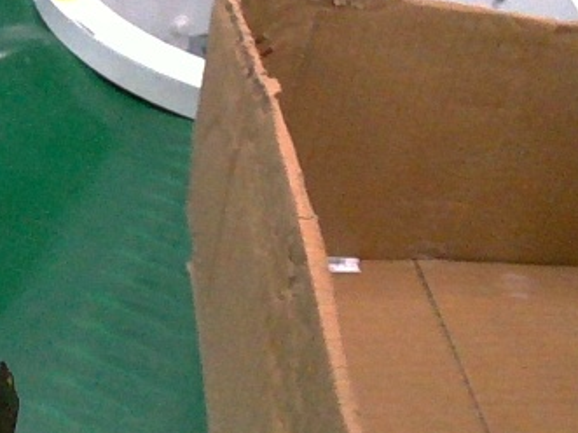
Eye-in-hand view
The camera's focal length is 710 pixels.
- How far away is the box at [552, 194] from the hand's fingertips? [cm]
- 40.7 cm
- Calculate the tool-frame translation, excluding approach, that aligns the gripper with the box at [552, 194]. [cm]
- 19.1 cm right, 14.6 cm down
